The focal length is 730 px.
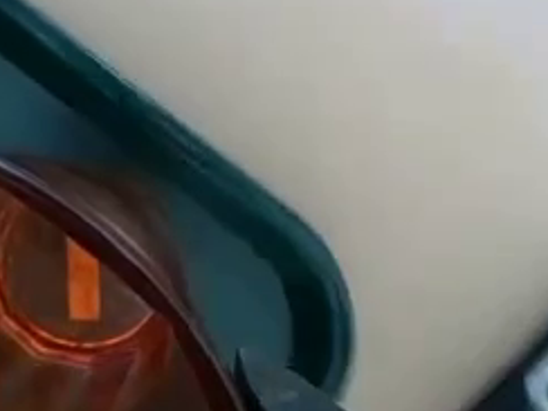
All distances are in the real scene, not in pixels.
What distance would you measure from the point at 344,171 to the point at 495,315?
93 millimetres

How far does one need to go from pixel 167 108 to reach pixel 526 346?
0.188m

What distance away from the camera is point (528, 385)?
1.018ft

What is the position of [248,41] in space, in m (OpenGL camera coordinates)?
(-0.011, 0.065, -0.297)

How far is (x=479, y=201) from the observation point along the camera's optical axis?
323 millimetres

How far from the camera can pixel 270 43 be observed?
11.77 inches

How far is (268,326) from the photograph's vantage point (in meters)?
0.302

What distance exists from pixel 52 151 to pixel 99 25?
0.053 meters

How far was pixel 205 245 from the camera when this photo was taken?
0.294 metres

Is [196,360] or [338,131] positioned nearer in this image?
[196,360]

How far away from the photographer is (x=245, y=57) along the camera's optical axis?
0.977 feet

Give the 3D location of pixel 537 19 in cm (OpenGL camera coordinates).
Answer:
(10.5, 7.4, -31.9)

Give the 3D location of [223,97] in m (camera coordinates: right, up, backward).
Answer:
(-0.021, 0.043, -0.297)

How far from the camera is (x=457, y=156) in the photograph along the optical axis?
319 millimetres

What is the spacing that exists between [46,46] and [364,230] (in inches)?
5.89

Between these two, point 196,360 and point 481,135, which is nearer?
point 196,360

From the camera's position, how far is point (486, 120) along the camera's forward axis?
320 mm

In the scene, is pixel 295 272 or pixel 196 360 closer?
pixel 196 360

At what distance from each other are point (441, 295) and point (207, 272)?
0.103 metres

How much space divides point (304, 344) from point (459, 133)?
0.356ft

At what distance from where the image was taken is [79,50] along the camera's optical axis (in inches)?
11.06
